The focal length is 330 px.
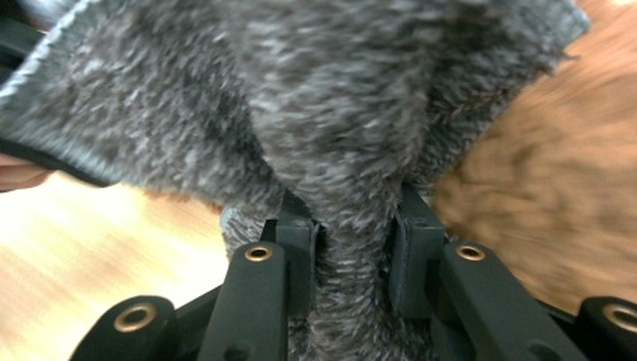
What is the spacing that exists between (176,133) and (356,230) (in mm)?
50

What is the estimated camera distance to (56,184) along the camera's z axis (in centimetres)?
24.2

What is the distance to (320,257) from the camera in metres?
0.084

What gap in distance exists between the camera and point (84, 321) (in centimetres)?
20.4

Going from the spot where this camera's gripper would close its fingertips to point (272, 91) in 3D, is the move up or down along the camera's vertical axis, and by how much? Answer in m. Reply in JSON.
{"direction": "up", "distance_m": 0.025}

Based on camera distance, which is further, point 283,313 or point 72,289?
point 72,289

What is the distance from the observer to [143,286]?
0.679 ft

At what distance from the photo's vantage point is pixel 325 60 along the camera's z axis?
63 mm

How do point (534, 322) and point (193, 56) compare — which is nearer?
point (534, 322)

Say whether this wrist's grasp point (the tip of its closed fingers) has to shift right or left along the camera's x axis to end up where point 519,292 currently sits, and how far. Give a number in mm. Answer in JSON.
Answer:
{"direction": "right", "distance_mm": 27}

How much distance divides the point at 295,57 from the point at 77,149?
0.183 ft

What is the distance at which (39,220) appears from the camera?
0.234 m

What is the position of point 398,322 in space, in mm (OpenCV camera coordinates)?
(23, 41, 94)

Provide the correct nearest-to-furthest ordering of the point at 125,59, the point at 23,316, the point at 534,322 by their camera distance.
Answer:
the point at 534,322, the point at 125,59, the point at 23,316

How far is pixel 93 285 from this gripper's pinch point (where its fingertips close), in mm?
194

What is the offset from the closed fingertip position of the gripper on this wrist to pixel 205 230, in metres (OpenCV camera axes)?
(-0.083, 0.027, 0.102)

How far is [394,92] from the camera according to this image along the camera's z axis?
0.067 m

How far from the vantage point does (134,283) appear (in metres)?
0.208

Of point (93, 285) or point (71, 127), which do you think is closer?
point (71, 127)

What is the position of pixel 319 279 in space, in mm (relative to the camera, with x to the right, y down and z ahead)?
(0, 26, 87)

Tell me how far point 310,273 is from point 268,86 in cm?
4.3

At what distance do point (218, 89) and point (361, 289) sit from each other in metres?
0.063

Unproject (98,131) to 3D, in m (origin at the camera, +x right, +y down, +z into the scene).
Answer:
(-0.051, -0.011, 0.075)

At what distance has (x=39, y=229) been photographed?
0.758ft

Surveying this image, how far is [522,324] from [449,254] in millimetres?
20

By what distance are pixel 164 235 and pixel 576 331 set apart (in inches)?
8.55

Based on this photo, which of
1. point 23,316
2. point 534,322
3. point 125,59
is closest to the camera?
point 534,322
